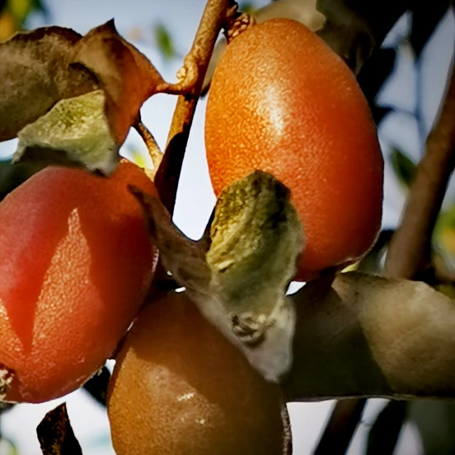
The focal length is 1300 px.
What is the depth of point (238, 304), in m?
0.09
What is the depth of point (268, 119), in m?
0.11
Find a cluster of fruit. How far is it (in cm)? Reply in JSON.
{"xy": [171, 349], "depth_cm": 10.8}
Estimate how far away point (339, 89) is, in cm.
11.3
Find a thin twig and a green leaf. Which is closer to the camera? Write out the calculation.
Thin twig: pixel (149, 143), depth ≈ 12.0 cm
Green leaf: pixel (240, 266), depth ≈ 9.7 cm
Comparison: 9.7 < 12.0
Closer: green leaf
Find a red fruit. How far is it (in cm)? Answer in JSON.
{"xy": [299, 137], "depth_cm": 10.9}
